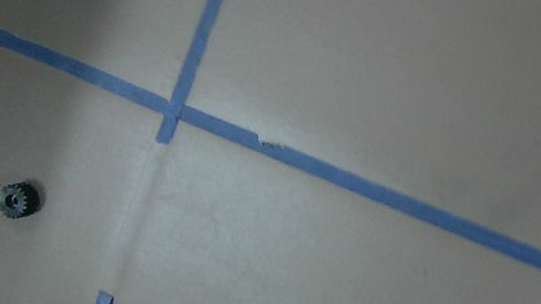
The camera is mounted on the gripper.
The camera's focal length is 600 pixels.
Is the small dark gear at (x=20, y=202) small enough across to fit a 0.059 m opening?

yes

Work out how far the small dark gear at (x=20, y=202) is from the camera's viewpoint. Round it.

approximately 0.38 m

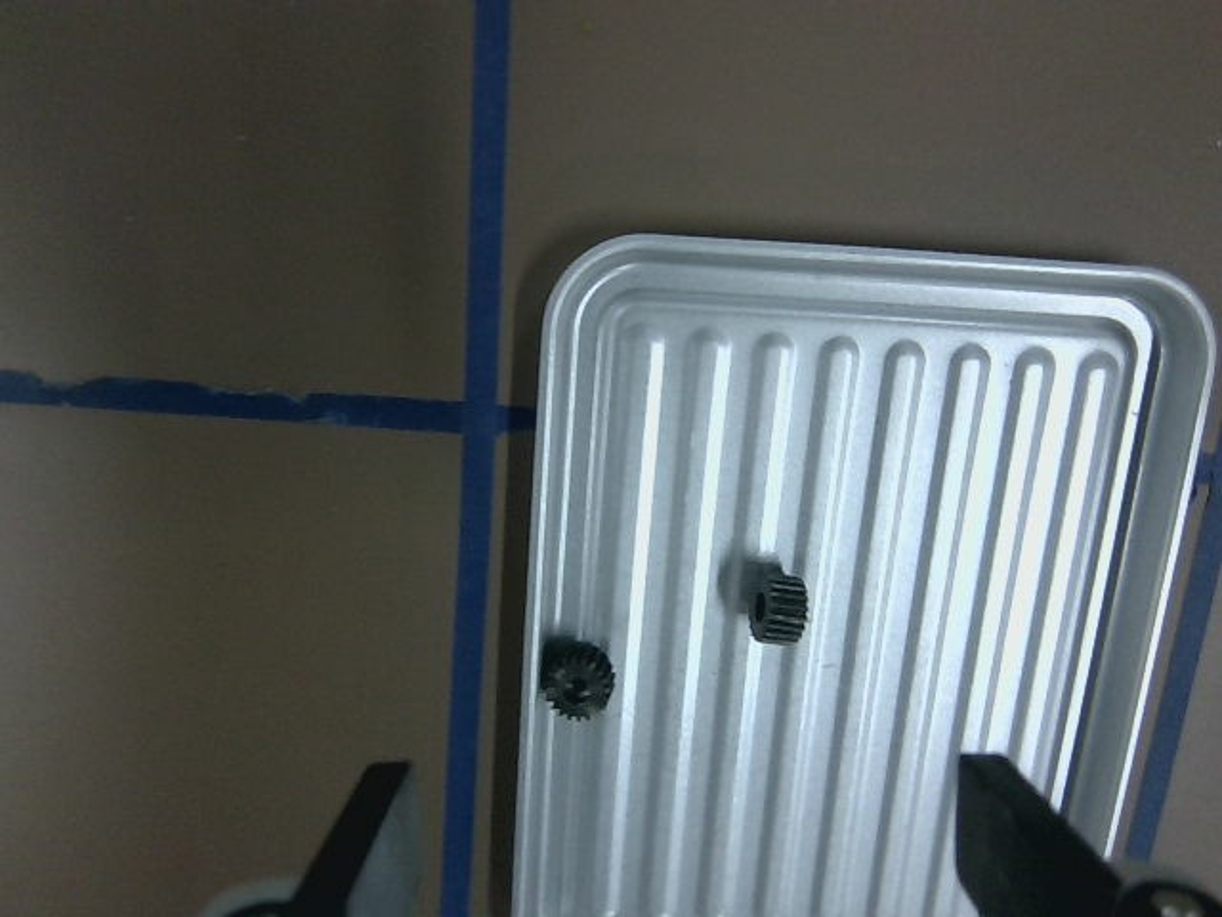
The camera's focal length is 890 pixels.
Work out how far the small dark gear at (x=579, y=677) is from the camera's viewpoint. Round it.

approximately 0.28 m

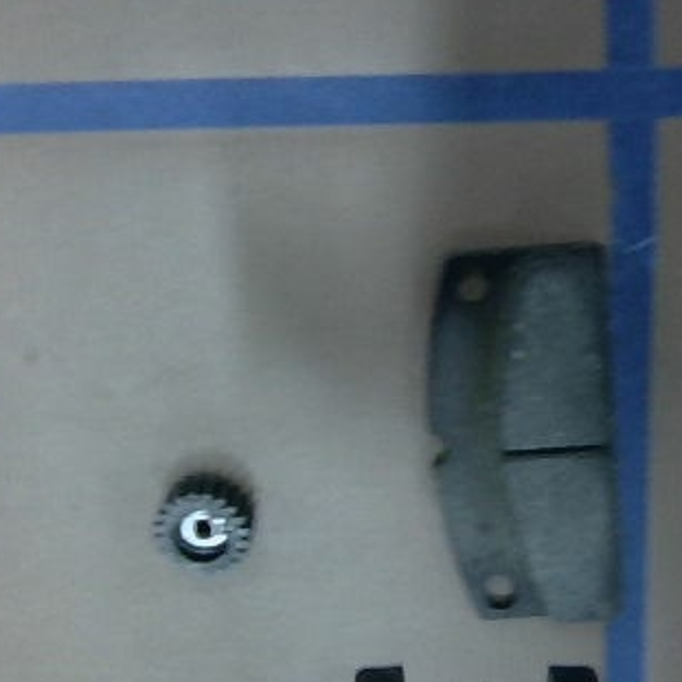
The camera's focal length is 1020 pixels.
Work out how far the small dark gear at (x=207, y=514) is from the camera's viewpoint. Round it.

approximately 0.23 m

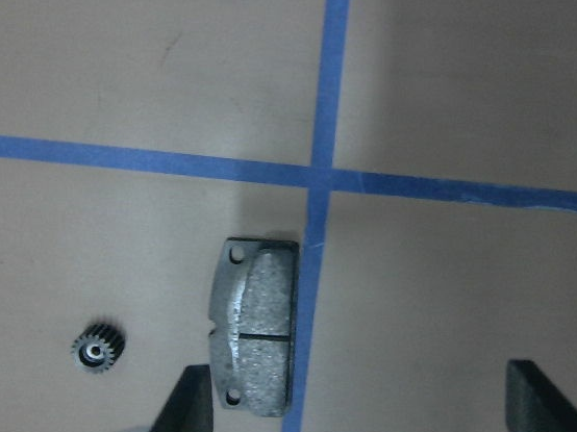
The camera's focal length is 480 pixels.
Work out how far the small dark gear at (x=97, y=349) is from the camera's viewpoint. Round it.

approximately 0.24 m

